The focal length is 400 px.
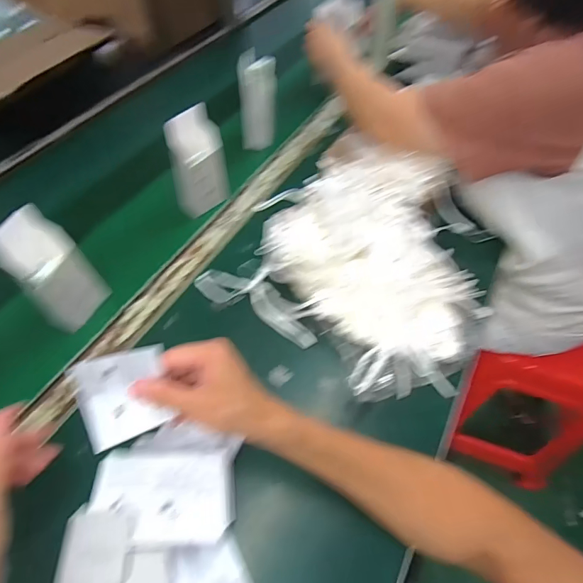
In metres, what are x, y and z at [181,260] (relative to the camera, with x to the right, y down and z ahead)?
(-0.170, -0.047, 0.622)

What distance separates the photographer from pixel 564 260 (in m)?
0.595

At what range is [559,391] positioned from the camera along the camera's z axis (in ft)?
2.596

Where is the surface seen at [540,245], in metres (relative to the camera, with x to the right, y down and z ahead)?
(0.362, -0.068, 0.589)

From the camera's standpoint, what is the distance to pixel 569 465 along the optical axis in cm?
108.9

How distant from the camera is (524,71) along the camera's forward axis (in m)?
0.495

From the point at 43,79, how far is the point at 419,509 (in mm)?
1034

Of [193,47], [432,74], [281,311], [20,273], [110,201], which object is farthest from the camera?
[193,47]

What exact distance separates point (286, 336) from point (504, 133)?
396 millimetres

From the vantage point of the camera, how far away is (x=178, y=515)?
38.4cm

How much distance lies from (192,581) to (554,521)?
3.515 ft

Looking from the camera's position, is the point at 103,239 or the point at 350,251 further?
the point at 103,239

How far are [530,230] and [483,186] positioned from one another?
0.092 metres

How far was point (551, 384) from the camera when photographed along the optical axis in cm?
78.8

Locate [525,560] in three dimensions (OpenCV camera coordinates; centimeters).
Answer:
(19.1, 21.9, 33.0)

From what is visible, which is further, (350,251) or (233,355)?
(350,251)

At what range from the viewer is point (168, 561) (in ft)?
1.210

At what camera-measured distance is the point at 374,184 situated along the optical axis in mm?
635

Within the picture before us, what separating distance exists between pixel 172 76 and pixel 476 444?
46.80 inches

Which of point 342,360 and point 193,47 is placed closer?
point 342,360

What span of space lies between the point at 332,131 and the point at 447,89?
284 millimetres

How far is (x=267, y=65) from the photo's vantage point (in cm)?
70.0

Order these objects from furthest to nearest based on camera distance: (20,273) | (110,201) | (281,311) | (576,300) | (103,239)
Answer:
(110,201)
(103,239)
(576,300)
(281,311)
(20,273)
